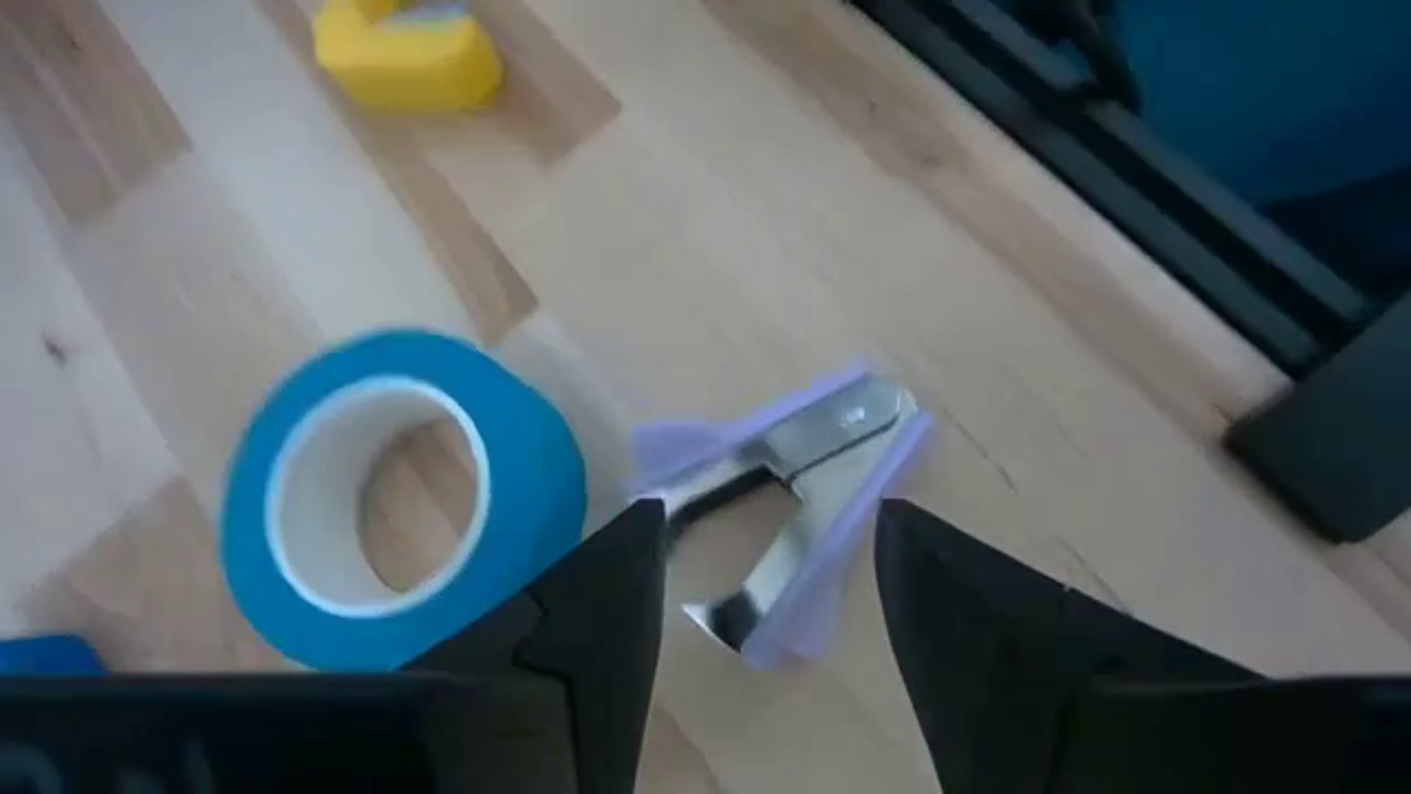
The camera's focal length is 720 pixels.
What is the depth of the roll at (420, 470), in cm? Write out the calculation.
Physical size ≈ 6.4 cm
Endpoints: (237, 599), (535, 390)
Apparent size = √((535 - 237)² + (599 - 390)²) = 364 px
Distance = focal length × physical size / apparent size = 720 × 6.4 / 364 = 12.7 cm
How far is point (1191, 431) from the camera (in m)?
0.133
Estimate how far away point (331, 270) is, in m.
0.168
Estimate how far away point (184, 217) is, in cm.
17.8
